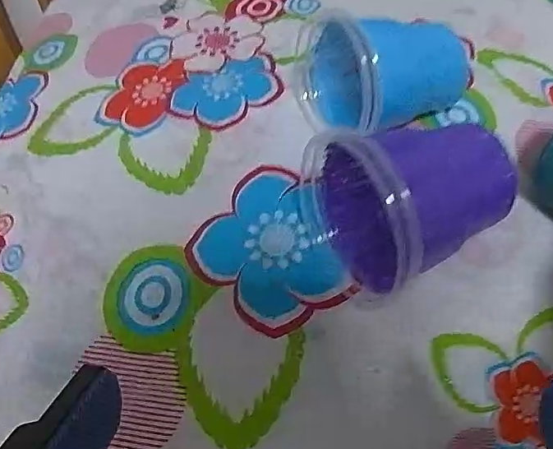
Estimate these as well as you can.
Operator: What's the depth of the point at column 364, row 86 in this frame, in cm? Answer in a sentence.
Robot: The camera is separated from the point at column 364, row 86 by 23.7 centimeters.
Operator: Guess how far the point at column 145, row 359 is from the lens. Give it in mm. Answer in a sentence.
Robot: Along the camera's viewing axis, the point at column 145, row 359 is 223 millimeters out.
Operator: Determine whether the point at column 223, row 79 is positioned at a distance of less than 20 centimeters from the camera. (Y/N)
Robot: N
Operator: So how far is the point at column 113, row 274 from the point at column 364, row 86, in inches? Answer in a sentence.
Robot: The point at column 113, row 274 and the point at column 364, row 86 sit about 6.2 inches from each other.
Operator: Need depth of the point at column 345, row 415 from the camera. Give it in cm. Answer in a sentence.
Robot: The point at column 345, row 415 has a depth from the camera of 20.1 centimeters.
